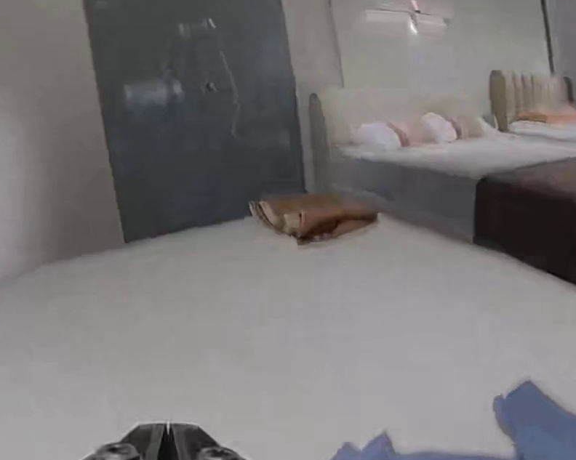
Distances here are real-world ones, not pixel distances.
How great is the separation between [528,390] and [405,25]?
12.091 feet

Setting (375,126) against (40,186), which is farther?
(375,126)

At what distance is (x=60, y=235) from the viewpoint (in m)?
2.470

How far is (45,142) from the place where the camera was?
2306mm

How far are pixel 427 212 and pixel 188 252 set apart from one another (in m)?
1.635

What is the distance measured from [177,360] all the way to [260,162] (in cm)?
259.1

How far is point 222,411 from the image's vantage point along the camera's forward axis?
0.487 m

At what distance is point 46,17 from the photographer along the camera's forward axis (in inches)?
84.36

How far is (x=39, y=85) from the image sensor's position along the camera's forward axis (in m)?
2.214

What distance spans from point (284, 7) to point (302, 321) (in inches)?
113.15

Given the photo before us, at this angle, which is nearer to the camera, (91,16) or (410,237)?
(410,237)

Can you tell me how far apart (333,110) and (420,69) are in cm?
121.7

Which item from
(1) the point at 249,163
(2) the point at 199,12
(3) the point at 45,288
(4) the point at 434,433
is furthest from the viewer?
(1) the point at 249,163

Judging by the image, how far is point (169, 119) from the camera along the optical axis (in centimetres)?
269.5

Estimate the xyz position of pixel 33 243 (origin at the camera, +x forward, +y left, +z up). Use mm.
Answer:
(2383, 1672, -78)

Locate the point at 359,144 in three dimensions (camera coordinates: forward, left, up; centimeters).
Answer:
(303.0, -54.2, 62.5)

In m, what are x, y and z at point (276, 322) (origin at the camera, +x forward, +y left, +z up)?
(0.706, 0.016, -0.158)

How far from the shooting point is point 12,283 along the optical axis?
3.086ft

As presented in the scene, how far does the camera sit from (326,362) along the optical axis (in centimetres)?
58.4

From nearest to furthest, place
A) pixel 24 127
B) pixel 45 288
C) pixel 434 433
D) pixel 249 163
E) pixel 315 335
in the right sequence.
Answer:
pixel 434 433 → pixel 315 335 → pixel 45 288 → pixel 24 127 → pixel 249 163

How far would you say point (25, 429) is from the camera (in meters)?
0.428

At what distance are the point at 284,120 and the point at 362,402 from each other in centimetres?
281.3

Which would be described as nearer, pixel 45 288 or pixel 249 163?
pixel 45 288
